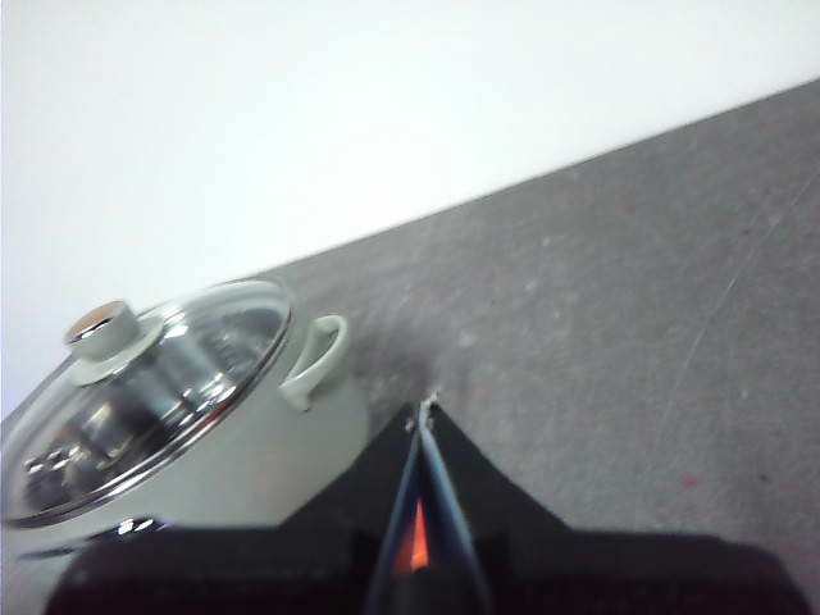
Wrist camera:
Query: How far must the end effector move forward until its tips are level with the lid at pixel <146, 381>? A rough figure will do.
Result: 26cm
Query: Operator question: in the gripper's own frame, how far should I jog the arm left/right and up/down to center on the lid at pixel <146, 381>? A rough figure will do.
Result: 20cm left, 13cm down
